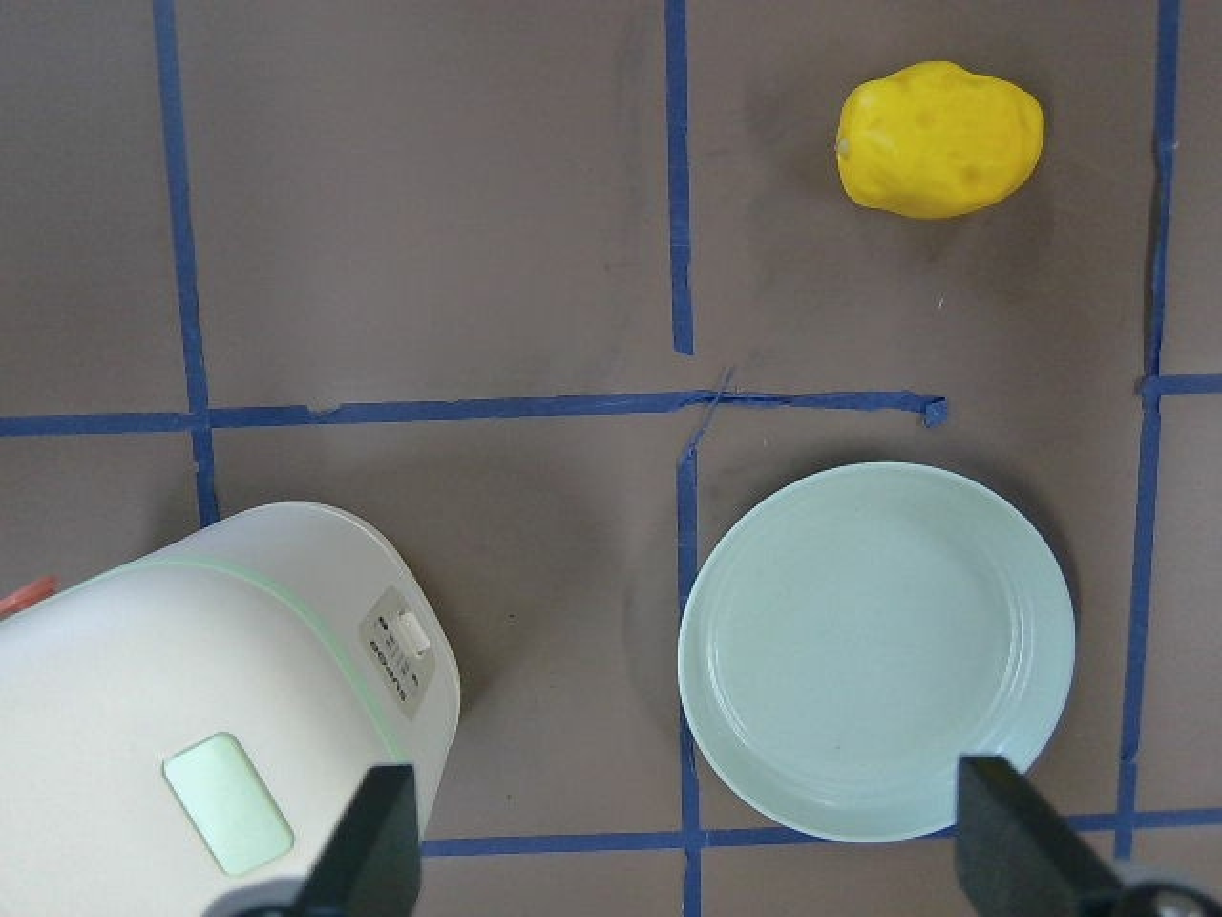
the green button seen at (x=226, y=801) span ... 4.4 cm
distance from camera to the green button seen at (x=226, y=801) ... 28.3 cm
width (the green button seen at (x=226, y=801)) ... 2.6 cm
